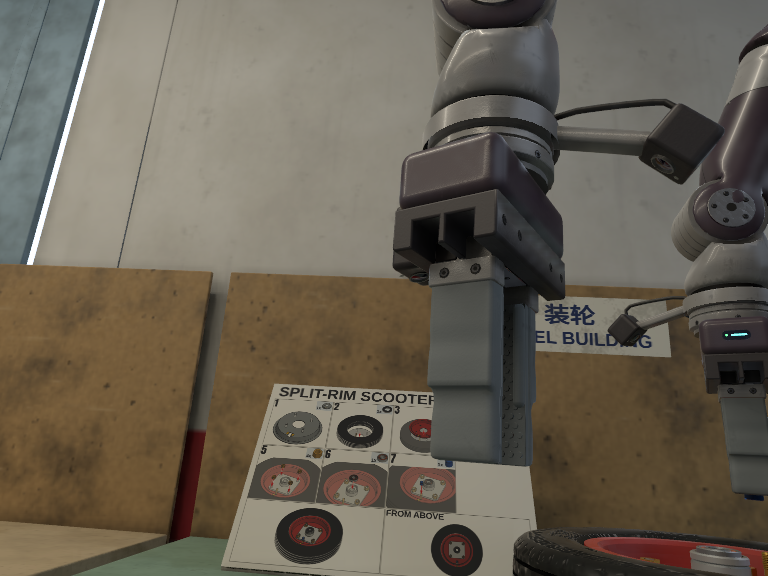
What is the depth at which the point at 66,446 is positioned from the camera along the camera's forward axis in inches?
40.29

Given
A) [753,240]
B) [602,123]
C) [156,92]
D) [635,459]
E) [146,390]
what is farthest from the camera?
[156,92]

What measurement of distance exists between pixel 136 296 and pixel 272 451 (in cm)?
49.3

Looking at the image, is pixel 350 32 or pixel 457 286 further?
pixel 350 32

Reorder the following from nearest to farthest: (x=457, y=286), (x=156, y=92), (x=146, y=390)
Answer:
(x=457, y=286) → (x=146, y=390) → (x=156, y=92)

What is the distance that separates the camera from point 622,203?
3.728 feet

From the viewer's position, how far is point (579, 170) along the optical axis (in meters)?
1.167

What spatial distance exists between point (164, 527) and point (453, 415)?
93.8cm

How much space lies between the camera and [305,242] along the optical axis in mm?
1160

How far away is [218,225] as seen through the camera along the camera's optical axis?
1.188 m

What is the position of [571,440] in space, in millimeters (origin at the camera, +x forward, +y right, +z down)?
(963, 336, 273)

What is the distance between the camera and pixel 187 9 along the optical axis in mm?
1381

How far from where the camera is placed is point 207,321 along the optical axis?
1122 millimetres

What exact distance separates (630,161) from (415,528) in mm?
887

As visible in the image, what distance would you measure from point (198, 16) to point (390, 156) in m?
0.650

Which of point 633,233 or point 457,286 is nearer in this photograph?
point 457,286

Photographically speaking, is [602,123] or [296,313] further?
[602,123]

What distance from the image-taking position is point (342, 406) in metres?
0.892

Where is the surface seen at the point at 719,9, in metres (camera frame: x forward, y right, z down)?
(1.267, 0.791, -0.657)

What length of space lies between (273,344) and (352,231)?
296 millimetres

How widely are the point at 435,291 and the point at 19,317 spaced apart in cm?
116.9

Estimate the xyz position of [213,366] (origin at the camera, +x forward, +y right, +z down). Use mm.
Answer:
(1092, -346, 159)

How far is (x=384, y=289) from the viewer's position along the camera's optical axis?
1.074m
